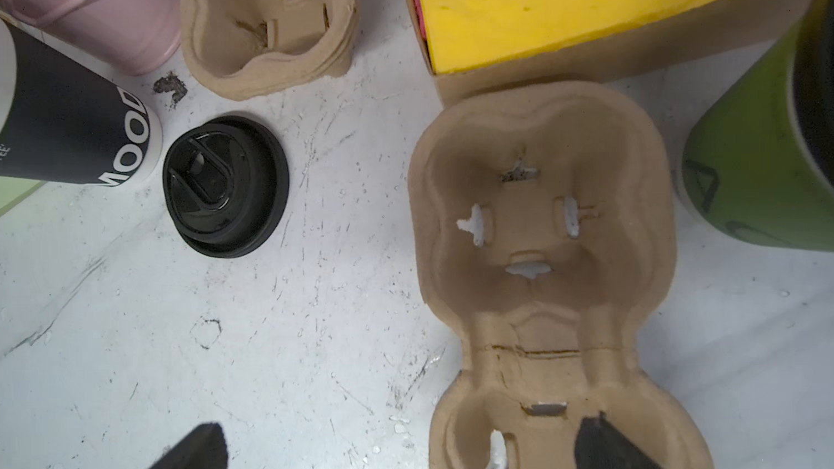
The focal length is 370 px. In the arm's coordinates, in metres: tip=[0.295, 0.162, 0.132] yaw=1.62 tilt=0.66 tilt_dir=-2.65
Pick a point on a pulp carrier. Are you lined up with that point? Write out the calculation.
Pulp carrier: pixel (540, 249)
Where the gripper would land, going straight down: (460, 349)
Gap right in the picture ≈ 0.044 m
Gap up in the picture ≈ 0.051 m
Picture right, in the arm's axes = (cos(yaw), sin(yaw)) = (cos(1.62), sin(1.62)) = (-0.049, 0.999)
Picture up, in the arm's axes = (-sin(yaw), cos(yaw)) = (-0.999, -0.049)
Move = gap right · picture right + gap up · picture up = 0.044 · (-0.049, 0.999) + 0.051 · (-0.999, -0.049) = (-0.053, 0.041) m
New position = tip + move = (0.295, 0.162) + (-0.053, 0.041) = (0.242, 0.203) m
Length of the move = √((-0.053)² + 0.041²) = 0.067 m
Lined up (within 0.02 m)? 0.067 ≥ 0.02, so no
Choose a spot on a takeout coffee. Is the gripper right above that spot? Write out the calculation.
Takeout coffee: pixel (747, 163)
Where the gripper would land, going straight down: (460, 349)
Gap right in the picture ≈ 0.105 m
Gap up in the picture ≈ 0.072 m
Picture right, in the arm's axes = (cos(yaw), sin(yaw)) = (cos(1.62), sin(1.62)) = (-0.049, 0.999)
Picture up, in the arm's axes = (-sin(yaw), cos(yaw)) = (-0.999, -0.049)
Move = gap right · picture right + gap up · picture up = 0.105 · (-0.049, 0.999) + 0.072 · (-0.999, -0.049) = (-0.077, 0.101) m
New position = tip + move = (0.295, 0.162) + (-0.077, 0.101) = (0.218, 0.263) m
Length of the move = √((-0.077)² + 0.101²) = 0.127 m
Lined up (within 0.02 m)? 0.127 ≥ 0.02, so no
